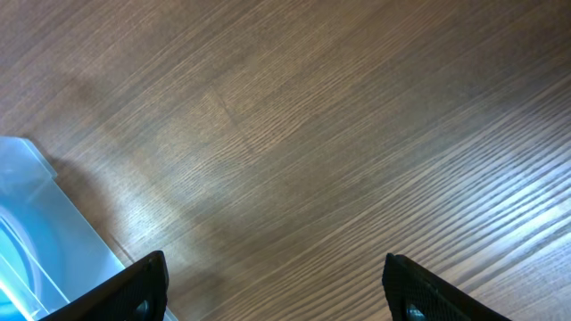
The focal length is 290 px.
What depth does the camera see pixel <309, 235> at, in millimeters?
Roughly 338 millimeters.
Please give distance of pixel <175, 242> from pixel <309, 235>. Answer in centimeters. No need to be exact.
Roughly 17 centimeters.
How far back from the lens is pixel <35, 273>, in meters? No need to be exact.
Roughly 0.27 meters.
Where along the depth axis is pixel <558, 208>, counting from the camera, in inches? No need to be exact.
Roughly 12 inches.
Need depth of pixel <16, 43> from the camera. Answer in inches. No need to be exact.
Roughly 14 inches.
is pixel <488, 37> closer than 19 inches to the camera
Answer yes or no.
Yes.
